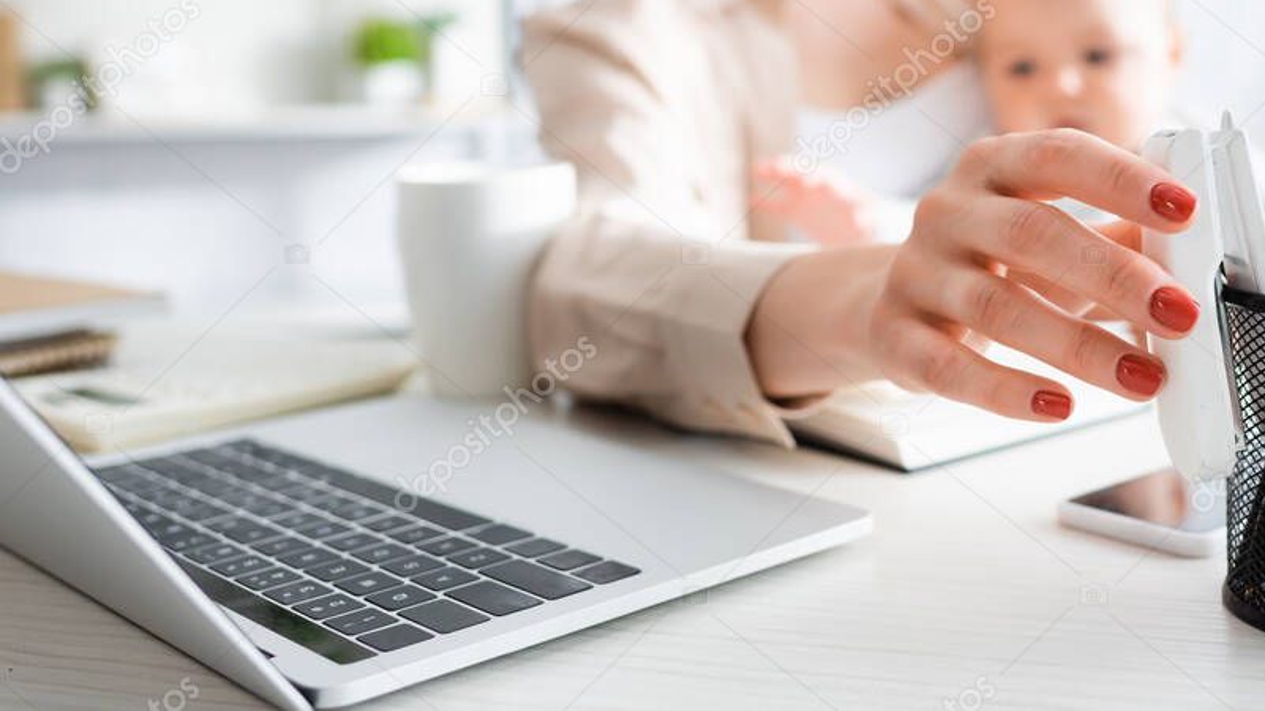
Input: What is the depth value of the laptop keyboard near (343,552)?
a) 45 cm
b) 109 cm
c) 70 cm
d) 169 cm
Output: c
